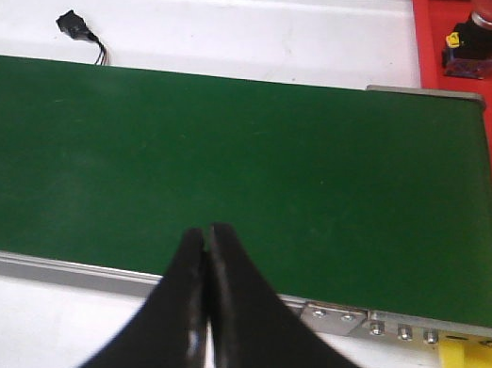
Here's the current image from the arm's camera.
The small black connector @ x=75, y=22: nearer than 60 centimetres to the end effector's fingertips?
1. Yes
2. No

1. Yes

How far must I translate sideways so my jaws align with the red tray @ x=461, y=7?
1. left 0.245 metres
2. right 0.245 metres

2. right 0.245 metres

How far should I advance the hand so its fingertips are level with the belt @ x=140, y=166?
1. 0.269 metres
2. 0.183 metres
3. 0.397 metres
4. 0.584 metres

2. 0.183 metres

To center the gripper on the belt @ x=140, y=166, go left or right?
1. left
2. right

1. left

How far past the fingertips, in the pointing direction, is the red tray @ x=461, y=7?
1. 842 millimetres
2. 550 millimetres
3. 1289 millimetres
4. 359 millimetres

4. 359 millimetres

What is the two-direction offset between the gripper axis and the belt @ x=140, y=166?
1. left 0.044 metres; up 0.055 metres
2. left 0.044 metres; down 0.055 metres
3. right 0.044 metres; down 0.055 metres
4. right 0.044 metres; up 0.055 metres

2. left 0.044 metres; down 0.055 metres

